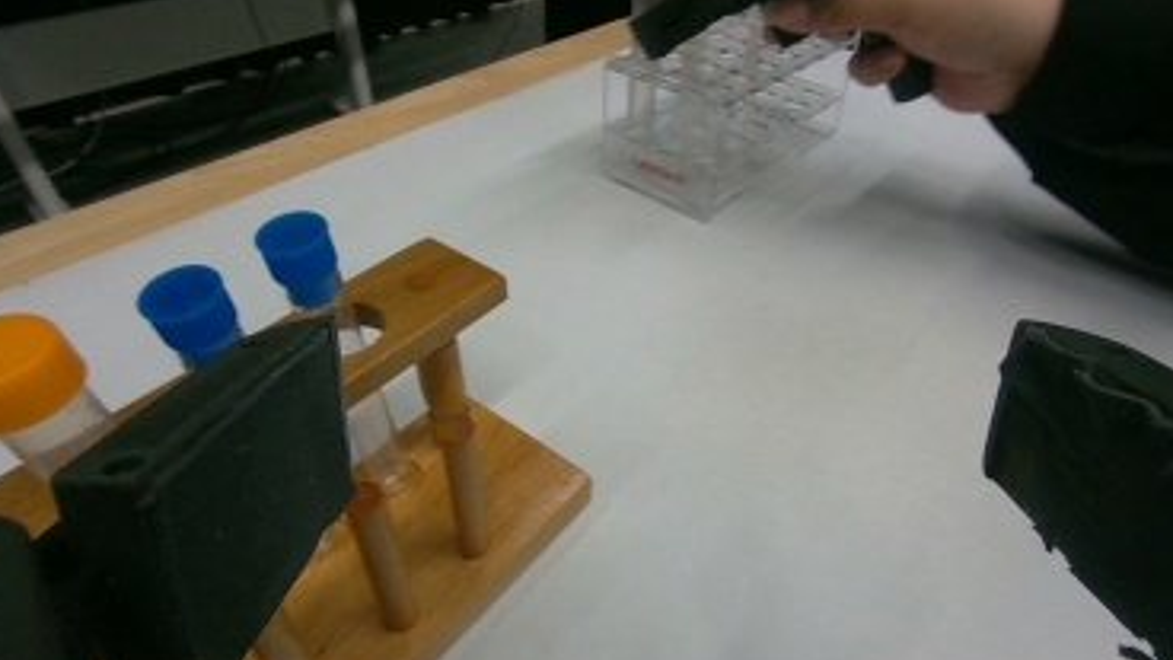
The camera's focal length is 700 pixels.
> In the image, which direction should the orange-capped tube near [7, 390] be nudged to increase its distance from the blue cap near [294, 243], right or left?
left
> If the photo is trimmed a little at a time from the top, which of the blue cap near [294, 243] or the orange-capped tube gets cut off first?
the blue cap
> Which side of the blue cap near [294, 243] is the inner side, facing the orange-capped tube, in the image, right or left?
left
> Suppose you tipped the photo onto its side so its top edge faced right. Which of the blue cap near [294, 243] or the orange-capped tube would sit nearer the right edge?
the blue cap
